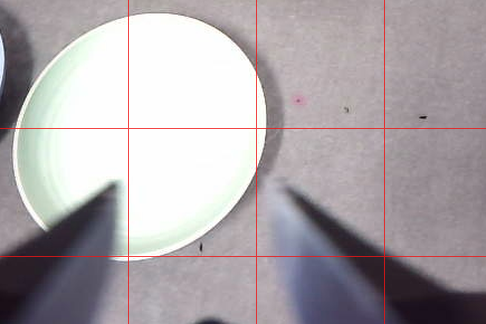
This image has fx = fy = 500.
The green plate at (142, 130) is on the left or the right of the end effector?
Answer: Left
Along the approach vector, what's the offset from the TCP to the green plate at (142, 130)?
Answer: 0.256 metres
